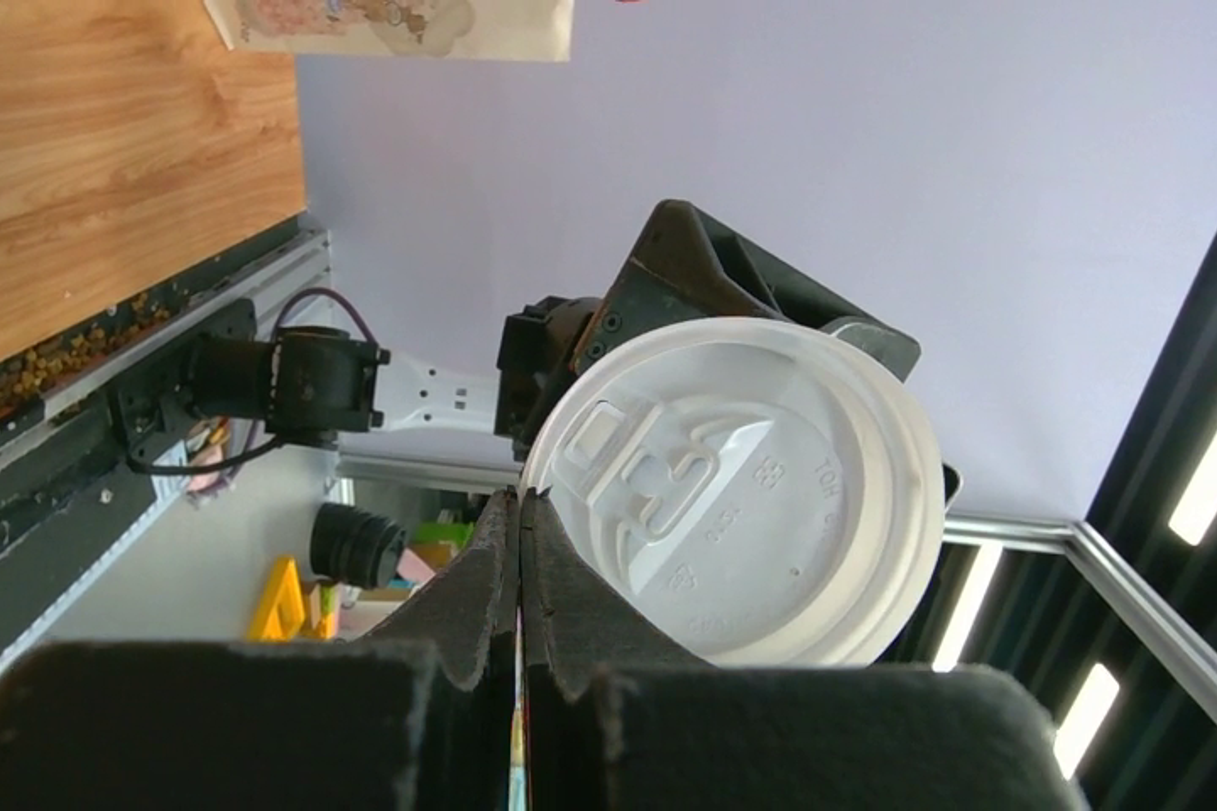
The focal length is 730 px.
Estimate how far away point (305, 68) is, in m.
0.754
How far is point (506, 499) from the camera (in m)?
0.133
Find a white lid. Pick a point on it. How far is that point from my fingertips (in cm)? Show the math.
Where the fingertips would meet: at (520, 498), depth ≈ 14.9 cm
White lid: at (736, 460), depth ≈ 15.8 cm
Forward = object depth − fingertip depth = 15.8 − 14.9 = 0.9 cm
Right of the fingertips ≈ 4.7 cm
Down from the fingertips ≈ -0.7 cm
Distance = √(forward² + right² + down²) = √(0.9² + 4.7² + (-0.7)²) = 4.8 cm
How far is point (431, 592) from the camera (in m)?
0.090
